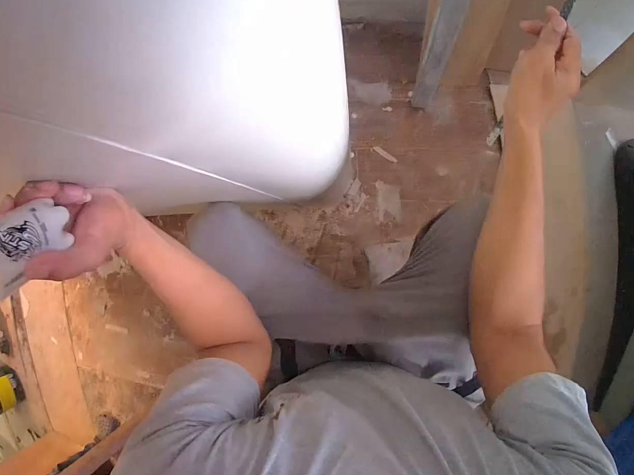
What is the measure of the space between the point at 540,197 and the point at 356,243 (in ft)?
1.942

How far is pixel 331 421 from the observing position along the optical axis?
10.51 inches

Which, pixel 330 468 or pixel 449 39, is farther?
pixel 449 39

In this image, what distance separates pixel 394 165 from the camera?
847 mm

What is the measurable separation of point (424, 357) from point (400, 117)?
67.0 cm

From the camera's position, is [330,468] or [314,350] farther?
[314,350]

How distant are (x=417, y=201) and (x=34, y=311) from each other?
1703mm

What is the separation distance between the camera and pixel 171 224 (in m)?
0.951

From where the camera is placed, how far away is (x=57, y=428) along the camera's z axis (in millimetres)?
1039

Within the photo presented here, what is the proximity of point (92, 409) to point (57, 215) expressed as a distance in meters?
1.402

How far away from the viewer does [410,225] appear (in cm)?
83.4

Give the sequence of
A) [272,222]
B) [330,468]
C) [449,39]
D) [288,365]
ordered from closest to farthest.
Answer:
[330,468]
[288,365]
[449,39]
[272,222]

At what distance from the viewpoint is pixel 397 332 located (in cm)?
44.3

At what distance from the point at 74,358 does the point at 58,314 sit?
0.700ft

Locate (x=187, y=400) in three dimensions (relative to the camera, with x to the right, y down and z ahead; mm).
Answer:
(-125, 164, 265)

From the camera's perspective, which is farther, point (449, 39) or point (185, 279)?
point (449, 39)

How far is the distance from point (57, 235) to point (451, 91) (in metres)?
0.954

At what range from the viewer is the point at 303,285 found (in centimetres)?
45.0

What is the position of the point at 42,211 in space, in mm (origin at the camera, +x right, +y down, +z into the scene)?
(-202, -21, 169)

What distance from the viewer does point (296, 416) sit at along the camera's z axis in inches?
10.63

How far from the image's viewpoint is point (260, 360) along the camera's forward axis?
0.401m

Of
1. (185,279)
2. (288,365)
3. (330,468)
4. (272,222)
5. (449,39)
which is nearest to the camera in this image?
(330,468)

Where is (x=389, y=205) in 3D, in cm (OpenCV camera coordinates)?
(19.7, -8.6, 84.6)
